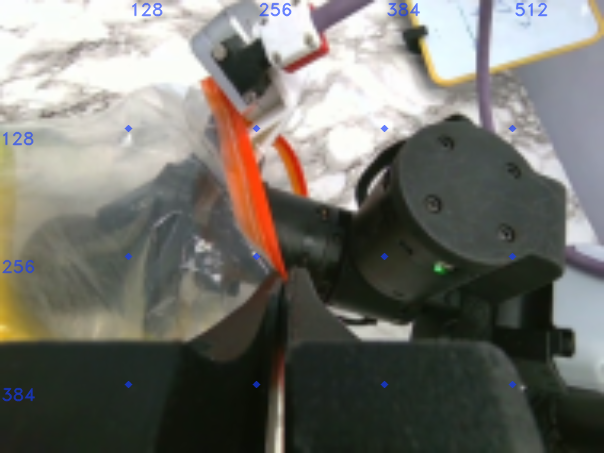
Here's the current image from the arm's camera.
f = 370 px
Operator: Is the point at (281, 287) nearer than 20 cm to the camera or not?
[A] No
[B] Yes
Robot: B
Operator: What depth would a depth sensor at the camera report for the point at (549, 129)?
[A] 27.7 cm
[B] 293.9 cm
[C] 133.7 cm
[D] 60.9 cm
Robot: D
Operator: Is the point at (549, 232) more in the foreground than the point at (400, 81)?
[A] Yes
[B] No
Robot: A
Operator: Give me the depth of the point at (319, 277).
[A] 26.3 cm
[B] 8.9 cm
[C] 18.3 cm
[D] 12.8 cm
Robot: C
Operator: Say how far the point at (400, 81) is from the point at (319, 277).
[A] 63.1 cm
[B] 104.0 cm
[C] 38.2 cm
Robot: C
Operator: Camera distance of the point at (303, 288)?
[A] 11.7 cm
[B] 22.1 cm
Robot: A
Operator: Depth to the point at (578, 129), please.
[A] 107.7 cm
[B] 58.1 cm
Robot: B
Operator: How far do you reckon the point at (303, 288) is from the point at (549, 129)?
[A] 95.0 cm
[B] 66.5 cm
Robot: B
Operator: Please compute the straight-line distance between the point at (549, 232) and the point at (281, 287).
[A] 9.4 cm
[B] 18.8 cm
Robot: A
